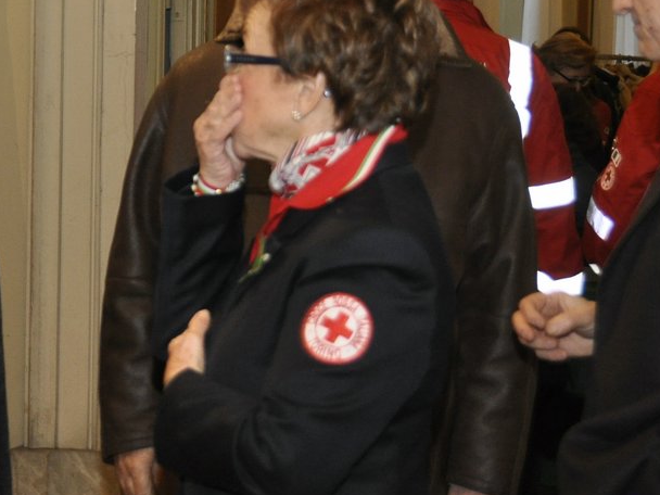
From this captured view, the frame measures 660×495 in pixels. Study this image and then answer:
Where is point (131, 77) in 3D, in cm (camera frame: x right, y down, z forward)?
(-57, -49, 457)

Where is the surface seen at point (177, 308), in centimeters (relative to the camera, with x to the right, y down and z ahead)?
(-22, 9, 225)

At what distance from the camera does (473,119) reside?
2.62 m

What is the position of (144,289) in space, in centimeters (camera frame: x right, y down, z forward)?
(-31, 7, 267)

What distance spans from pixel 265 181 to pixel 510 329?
459 millimetres

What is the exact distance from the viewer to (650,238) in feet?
6.90

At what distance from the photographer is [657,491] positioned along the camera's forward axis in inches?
78.7

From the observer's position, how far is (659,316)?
207cm

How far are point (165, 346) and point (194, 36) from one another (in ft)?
11.6

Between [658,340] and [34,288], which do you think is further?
[34,288]

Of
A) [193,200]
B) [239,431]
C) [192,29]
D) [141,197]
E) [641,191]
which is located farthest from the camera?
[192,29]

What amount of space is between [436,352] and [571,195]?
2.46 m

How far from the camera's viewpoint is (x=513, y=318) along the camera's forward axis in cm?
241

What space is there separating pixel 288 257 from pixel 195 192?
369 mm

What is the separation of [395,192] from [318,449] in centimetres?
31

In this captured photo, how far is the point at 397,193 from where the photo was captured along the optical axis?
6.04 ft

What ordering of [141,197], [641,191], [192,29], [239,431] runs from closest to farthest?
[239,431]
[141,197]
[641,191]
[192,29]

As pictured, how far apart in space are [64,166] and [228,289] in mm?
2482

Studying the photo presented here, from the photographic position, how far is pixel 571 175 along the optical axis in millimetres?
4483

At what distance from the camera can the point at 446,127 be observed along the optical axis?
261 centimetres

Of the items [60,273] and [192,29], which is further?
[192,29]

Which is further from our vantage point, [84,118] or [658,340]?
[84,118]

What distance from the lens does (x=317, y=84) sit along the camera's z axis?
6.10 feet
